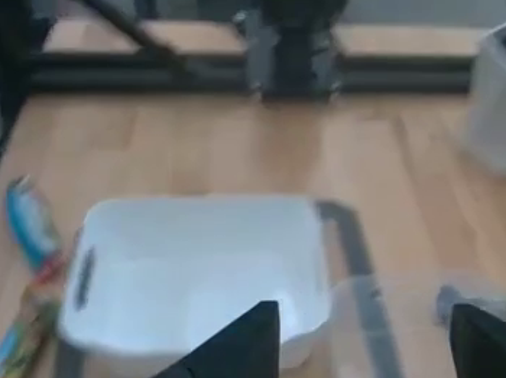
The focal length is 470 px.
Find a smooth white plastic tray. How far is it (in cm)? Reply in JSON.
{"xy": [181, 257], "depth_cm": 46.1}
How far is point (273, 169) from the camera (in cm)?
56.1
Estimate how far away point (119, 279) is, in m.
0.431
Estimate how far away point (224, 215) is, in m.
0.428
